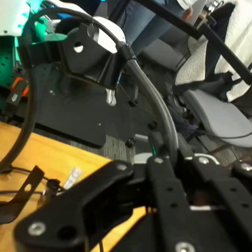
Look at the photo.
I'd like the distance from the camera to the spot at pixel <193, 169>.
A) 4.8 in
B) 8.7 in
A)
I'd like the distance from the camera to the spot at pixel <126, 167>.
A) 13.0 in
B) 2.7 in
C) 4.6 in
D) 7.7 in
C)
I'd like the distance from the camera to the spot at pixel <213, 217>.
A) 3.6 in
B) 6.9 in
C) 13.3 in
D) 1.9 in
A)
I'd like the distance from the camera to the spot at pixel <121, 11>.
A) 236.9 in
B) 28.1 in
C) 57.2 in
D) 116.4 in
B)
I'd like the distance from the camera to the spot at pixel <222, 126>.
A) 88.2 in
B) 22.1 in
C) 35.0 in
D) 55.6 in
D)
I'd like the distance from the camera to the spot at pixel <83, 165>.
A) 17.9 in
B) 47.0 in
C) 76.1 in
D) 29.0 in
A)
